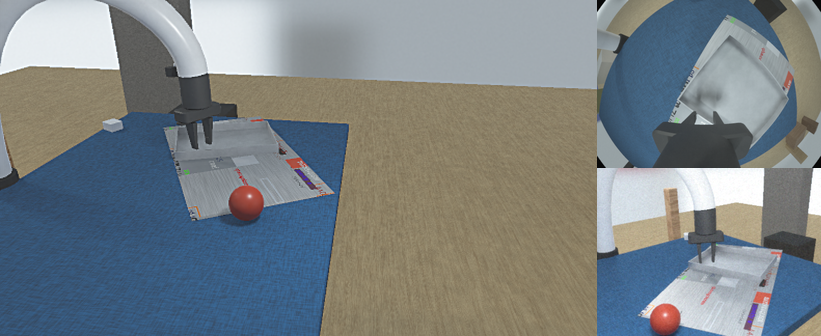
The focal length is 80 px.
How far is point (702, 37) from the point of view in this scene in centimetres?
17.9

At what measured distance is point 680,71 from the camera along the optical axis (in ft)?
0.62

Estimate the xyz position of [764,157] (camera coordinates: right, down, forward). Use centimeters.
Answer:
(160.5, 212.9, 128.4)

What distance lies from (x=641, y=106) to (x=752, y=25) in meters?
0.42

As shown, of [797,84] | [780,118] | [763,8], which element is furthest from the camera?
[797,84]

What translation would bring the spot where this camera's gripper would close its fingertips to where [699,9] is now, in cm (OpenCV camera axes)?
(-1.7, -28.0, 0.1)

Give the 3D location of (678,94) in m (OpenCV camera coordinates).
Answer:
(-0.077, 0.026, 0.194)

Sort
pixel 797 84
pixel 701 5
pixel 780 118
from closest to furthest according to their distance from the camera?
1. pixel 701 5
2. pixel 780 118
3. pixel 797 84

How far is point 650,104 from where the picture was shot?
198mm

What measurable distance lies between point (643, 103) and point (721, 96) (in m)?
0.24

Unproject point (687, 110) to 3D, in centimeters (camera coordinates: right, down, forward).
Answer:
(-5.4, 6.7, 19.7)

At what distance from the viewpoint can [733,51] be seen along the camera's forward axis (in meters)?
0.18

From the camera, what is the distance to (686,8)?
168 mm

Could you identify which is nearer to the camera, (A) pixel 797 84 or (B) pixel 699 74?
(B) pixel 699 74

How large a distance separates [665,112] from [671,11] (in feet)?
1.02

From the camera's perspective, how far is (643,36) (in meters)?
0.18

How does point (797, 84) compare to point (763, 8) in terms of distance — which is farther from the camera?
point (797, 84)

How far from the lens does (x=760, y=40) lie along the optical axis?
0.18 m

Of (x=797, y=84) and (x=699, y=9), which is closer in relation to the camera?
(x=699, y=9)

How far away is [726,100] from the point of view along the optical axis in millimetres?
190

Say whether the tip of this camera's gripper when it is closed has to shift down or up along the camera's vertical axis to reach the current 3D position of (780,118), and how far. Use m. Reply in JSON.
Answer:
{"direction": "down", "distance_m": 0.059}

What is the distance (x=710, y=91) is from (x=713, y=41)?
0.12 metres

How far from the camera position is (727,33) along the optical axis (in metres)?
0.18

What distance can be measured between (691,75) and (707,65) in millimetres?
44

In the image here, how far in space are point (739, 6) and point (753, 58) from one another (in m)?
0.18

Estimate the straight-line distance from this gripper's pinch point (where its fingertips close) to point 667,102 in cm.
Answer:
10.7

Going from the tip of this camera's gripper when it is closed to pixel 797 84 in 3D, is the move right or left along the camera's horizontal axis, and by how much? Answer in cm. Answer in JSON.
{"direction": "right", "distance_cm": 196.5}
